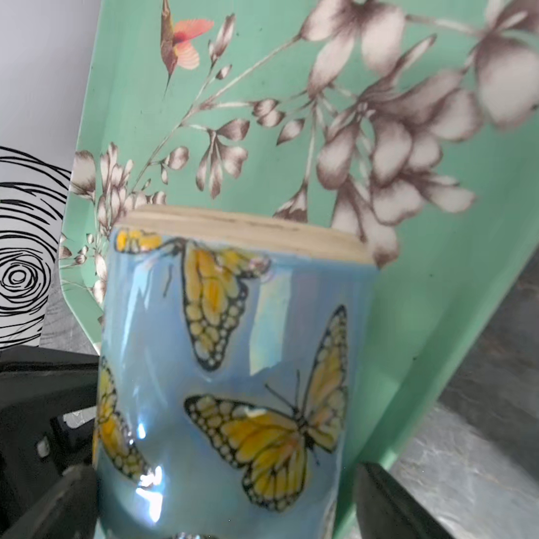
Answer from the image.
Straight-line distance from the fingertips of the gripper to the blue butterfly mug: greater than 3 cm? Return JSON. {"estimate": true}
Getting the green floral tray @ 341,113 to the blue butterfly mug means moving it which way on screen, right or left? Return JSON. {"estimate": "left"}
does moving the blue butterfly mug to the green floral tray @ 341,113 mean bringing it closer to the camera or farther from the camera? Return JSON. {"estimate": "farther"}
